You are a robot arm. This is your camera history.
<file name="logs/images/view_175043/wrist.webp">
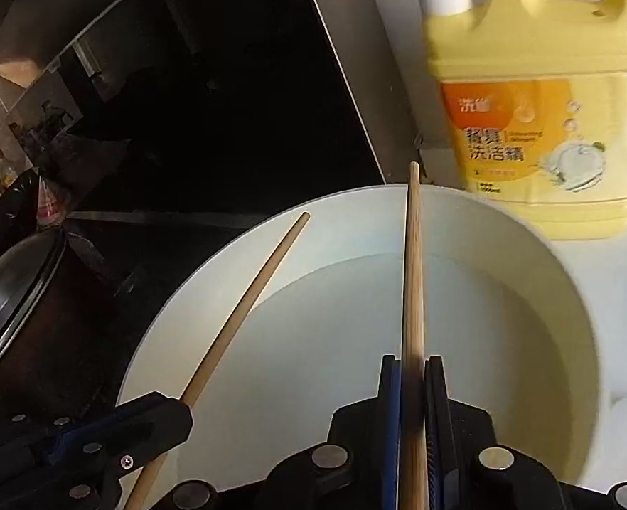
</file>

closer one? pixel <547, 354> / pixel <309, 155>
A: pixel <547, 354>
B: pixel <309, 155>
A
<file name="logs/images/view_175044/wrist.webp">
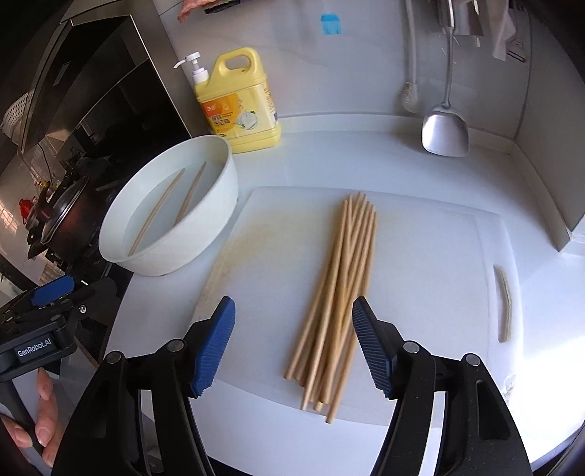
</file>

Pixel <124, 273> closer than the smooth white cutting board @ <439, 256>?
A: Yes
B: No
B
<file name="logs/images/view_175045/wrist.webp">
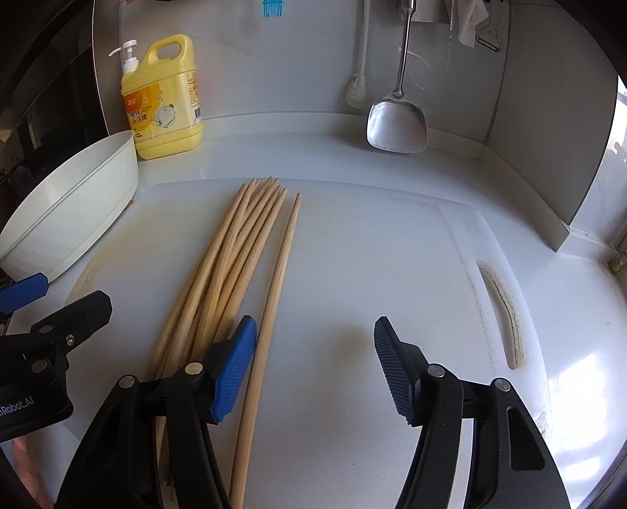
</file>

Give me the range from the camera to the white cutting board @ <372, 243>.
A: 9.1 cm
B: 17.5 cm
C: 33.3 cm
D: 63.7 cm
B
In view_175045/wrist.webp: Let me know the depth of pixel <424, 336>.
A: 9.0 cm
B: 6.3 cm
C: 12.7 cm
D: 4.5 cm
C
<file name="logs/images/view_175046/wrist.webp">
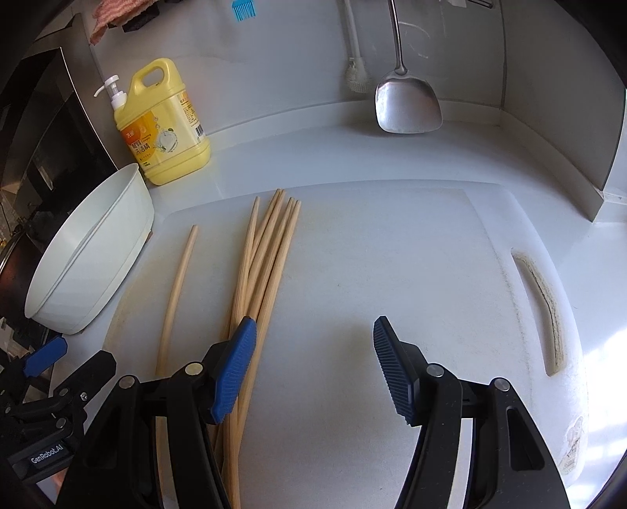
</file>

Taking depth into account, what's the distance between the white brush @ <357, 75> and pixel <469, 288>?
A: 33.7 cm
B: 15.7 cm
A
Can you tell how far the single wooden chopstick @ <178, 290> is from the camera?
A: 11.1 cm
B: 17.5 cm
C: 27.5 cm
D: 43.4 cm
B
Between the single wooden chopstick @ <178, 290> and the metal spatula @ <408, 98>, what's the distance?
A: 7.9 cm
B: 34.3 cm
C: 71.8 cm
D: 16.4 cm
B
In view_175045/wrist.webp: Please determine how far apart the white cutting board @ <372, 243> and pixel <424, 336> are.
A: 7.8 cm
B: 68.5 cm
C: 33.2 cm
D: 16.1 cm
A
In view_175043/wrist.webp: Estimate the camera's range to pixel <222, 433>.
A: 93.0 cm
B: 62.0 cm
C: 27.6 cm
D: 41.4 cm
C
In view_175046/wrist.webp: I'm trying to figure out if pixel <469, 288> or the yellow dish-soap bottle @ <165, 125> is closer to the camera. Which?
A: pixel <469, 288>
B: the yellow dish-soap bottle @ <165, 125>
A
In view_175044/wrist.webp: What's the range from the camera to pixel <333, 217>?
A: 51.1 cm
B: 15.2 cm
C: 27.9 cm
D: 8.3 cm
C
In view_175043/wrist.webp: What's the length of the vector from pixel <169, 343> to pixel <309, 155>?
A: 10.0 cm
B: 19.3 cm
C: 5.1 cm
B
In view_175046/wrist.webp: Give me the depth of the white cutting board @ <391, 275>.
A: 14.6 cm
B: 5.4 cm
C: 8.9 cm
A
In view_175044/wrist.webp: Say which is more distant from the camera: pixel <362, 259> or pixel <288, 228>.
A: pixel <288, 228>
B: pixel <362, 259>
A
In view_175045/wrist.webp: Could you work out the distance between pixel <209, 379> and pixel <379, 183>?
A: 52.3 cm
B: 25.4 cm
B
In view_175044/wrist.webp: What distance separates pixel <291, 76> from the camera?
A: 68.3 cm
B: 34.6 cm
B
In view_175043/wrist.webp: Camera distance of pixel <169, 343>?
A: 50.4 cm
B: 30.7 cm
B
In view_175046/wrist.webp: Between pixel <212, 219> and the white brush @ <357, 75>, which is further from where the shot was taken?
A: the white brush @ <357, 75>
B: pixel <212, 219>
A
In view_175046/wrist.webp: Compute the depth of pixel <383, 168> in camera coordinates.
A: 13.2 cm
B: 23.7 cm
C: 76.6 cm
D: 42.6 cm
B
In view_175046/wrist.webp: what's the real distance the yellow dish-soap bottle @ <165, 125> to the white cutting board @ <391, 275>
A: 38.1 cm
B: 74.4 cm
A
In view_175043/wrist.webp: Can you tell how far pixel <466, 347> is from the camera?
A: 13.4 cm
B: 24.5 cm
B
